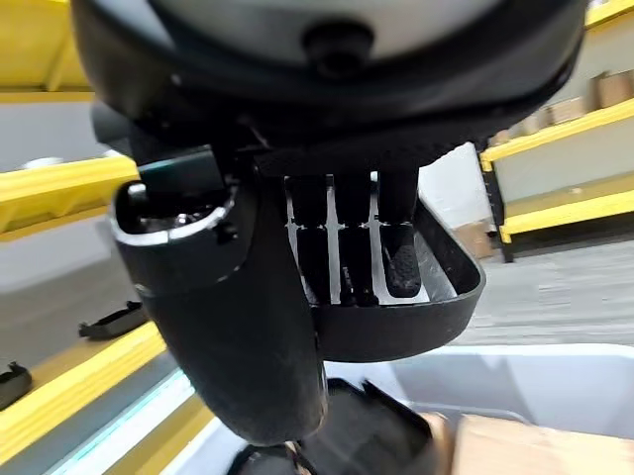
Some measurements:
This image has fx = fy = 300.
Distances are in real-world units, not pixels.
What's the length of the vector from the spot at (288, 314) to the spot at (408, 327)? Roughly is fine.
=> 2 in
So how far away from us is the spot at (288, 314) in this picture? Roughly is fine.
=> 3 in
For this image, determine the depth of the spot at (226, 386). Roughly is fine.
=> 3 in
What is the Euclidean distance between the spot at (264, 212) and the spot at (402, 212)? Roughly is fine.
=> 4 in
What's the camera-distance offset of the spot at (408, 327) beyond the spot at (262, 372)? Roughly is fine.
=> 1 in
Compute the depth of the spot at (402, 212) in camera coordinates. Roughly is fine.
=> 6 in
